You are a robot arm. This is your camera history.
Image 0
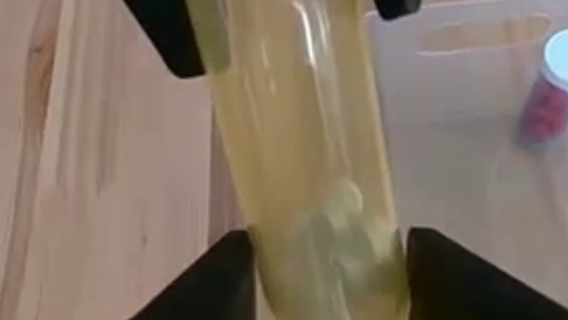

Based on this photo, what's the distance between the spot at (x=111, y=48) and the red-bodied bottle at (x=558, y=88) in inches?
Looks like 9 in.
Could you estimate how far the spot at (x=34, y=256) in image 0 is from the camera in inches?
I'd estimate 13 in.
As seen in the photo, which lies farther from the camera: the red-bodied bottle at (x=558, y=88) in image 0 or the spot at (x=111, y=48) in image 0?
That's the spot at (x=111, y=48) in image 0.
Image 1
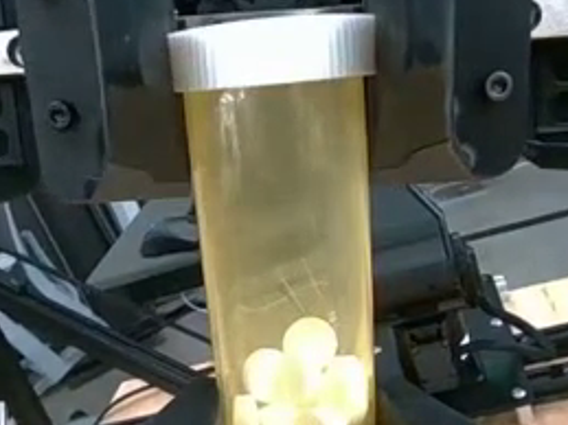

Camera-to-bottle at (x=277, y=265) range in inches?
The depth is 4 in.
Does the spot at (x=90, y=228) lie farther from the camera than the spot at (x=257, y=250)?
Yes
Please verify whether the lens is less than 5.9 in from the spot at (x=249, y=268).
Yes
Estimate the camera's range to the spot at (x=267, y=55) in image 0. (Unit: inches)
Depth: 4 in.
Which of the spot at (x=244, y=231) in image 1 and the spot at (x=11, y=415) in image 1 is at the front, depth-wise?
The nearer one is the spot at (x=244, y=231) in image 1.
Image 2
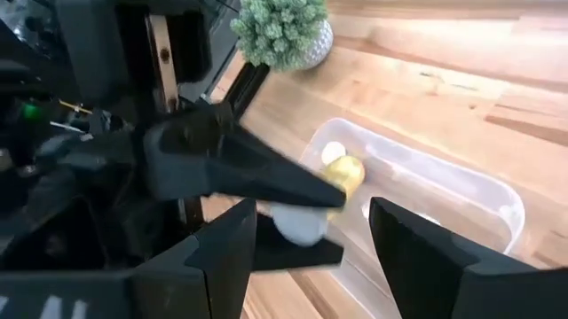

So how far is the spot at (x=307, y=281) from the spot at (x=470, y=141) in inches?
Somewhere around 9 in.
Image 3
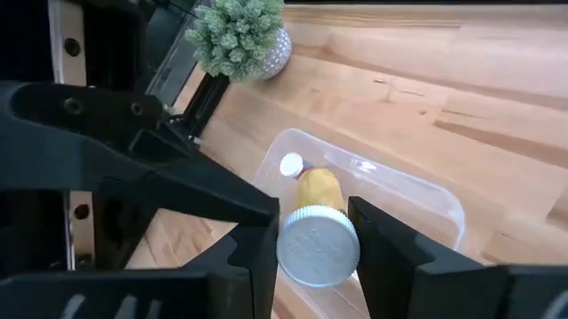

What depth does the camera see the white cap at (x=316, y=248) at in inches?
It's roughly 3 in from the lens.
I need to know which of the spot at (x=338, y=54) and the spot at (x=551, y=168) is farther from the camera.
I'd go with the spot at (x=338, y=54).
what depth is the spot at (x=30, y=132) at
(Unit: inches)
Its depth is about 3 in.
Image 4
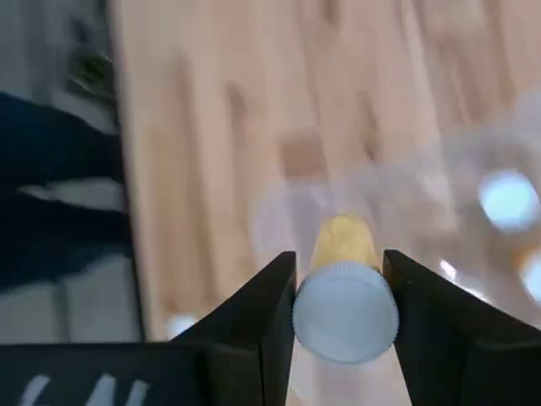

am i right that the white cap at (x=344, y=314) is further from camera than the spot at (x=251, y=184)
No
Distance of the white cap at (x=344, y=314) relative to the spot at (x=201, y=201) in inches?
I'd say 12 in.
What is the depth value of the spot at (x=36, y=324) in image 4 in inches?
Looks like 59 in.
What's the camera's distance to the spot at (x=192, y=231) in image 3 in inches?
The spot at (x=192, y=231) in image 3 sits about 19 in away.
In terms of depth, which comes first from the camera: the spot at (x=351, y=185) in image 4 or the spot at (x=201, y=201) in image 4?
The spot at (x=351, y=185) in image 4, it seems.
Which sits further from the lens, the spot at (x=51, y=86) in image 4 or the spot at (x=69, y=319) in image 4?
Farther: the spot at (x=51, y=86) in image 4
